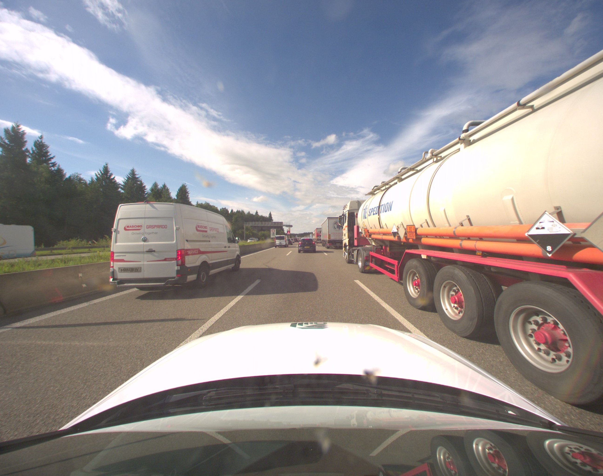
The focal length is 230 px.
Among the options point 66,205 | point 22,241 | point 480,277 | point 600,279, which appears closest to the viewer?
point 600,279

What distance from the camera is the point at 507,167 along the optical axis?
2.73 metres

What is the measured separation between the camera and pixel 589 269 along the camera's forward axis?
1.96 metres

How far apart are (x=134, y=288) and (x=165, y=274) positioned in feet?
2.47

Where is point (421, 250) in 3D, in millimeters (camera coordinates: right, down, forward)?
(2407, 278, 4694)

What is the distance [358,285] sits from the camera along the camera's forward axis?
7.03 metres

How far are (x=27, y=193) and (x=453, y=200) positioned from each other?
241 ft

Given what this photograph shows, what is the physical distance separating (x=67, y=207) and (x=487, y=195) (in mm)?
82236

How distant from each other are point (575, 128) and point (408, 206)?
332 centimetres

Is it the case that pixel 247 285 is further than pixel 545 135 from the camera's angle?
Yes

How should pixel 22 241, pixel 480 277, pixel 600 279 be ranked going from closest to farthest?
1. pixel 600 279
2. pixel 480 277
3. pixel 22 241

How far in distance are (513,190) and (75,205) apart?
81962 mm

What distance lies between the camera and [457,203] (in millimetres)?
3655

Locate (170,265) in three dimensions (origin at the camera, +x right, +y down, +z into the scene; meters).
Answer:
(-3.34, 0.70, 5.56)

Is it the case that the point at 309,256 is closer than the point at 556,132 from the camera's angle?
No

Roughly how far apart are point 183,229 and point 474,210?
6.44 meters

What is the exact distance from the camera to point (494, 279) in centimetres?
332

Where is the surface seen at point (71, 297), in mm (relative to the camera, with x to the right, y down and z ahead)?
(-6449, 1640, 6206)

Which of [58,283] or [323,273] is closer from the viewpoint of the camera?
[58,283]

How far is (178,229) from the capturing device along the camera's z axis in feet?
19.2

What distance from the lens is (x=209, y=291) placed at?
21.8 ft

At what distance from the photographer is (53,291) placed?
5874 mm

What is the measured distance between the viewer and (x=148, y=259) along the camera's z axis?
5459 millimetres
